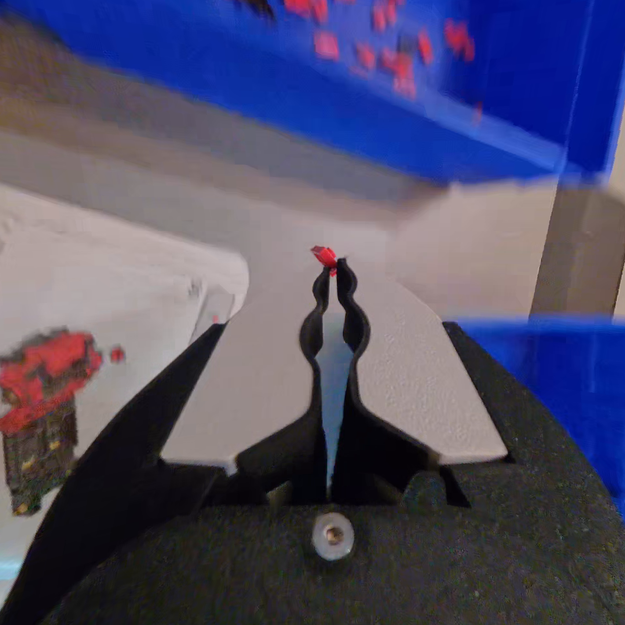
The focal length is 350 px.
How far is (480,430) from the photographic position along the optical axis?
67mm

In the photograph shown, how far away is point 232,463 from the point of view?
6.6cm

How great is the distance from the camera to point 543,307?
330mm

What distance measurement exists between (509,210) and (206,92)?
10.29 inches

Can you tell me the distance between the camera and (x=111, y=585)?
0.05m

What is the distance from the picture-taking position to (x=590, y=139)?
185mm

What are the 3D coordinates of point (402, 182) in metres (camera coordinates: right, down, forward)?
(0.071, -0.100, 0.261)

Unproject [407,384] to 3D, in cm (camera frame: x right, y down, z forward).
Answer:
(2.1, 1.5, 7.7)

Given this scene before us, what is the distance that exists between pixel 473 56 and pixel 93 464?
13.30 inches

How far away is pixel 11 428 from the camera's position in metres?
0.19

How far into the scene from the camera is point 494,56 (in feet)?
0.84

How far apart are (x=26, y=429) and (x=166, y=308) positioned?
88 mm

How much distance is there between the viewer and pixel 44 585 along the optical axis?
5.4 centimetres

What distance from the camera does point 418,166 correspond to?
0.23 m

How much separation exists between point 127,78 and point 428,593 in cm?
25.1

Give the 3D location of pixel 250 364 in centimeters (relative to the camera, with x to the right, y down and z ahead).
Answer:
(-1.4, 1.2, 8.5)
